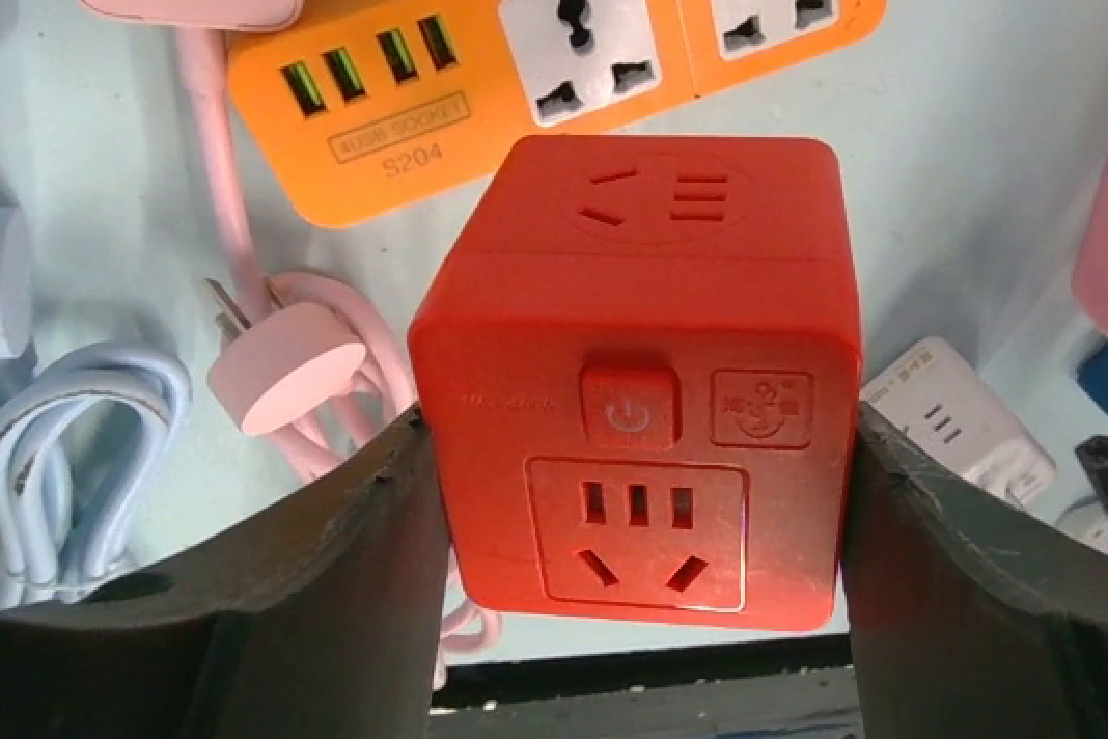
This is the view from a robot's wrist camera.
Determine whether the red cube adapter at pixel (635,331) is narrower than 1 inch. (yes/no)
No

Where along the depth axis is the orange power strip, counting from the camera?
Approximately 8 inches.

